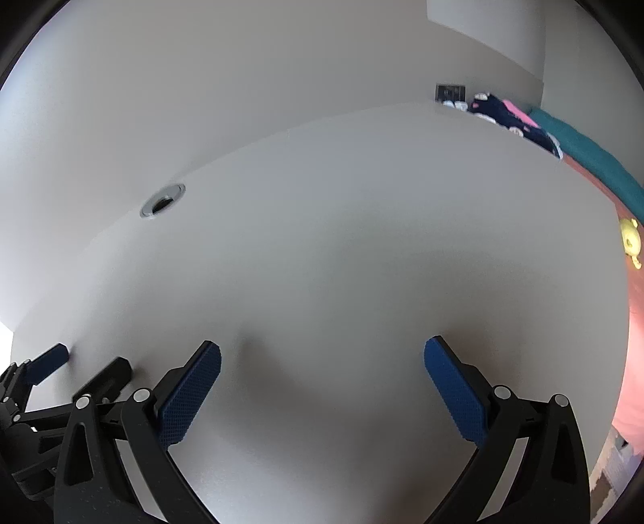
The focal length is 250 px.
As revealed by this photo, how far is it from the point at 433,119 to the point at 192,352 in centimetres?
45.7

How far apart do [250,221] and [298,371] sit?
0.12 metres

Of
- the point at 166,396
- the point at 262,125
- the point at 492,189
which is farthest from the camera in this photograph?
the point at 262,125

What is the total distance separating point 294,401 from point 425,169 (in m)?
0.23

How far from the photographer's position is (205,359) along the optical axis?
0.10 m

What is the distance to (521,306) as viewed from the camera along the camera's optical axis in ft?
0.39

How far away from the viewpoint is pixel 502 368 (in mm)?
99

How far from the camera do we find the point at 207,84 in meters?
0.21

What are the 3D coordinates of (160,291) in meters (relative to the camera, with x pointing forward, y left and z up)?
(0.154, 0.118, -0.014)

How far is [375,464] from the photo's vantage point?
3.24 inches

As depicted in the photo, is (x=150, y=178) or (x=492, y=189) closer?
(x=492, y=189)

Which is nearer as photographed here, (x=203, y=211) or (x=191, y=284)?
(x=191, y=284)

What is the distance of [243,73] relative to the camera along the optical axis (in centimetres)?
22.9

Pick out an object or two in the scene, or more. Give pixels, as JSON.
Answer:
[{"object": "small yellow soft toy", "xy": [630, 238]}, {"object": "teal pillow", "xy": [592, 161]}, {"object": "salmon-pink bed cover", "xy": [640, 322]}]

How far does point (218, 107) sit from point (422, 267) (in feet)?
0.98

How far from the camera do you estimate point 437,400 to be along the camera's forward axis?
97 millimetres

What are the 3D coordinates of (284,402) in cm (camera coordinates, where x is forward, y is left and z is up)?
(10.5, 1.7, -6.1)

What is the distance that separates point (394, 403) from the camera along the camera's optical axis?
100mm
